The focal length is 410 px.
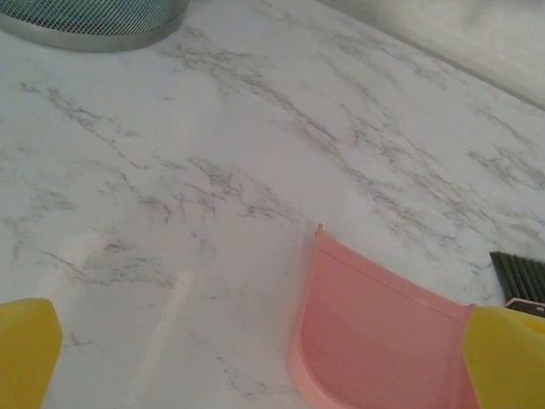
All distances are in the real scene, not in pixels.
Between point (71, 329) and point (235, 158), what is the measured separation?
17.5 centimetres

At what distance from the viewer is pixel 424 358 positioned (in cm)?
29.4

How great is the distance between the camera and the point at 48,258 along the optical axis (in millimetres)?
242

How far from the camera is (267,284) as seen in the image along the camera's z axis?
0.28 m

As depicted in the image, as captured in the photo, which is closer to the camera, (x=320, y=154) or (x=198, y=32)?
(x=320, y=154)

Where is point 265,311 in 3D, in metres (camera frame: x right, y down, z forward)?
(-0.005, 0.072, 0.272)

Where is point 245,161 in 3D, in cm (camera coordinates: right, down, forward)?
(-2.3, -3.6, 33.7)

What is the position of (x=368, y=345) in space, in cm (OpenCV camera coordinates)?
(6.6, 9.7, 28.4)

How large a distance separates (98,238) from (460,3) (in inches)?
20.15

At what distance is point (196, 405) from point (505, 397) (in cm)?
18.6

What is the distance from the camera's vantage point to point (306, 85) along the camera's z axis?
421 millimetres

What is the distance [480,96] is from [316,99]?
0.26 meters

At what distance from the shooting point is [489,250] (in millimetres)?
381

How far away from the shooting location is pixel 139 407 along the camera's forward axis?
0.22 m

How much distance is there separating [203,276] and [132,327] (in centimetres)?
5.5

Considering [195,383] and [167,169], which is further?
[167,169]

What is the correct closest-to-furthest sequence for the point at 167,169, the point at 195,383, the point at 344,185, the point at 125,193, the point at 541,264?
the point at 195,383 → the point at 125,193 → the point at 167,169 → the point at 344,185 → the point at 541,264

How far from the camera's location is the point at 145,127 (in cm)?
32.1

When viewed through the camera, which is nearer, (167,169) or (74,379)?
(74,379)

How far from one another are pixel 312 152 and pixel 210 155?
97mm

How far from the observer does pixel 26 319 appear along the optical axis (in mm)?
83

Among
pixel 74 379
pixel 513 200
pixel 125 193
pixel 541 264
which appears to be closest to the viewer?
pixel 74 379

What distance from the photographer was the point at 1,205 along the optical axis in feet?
0.82
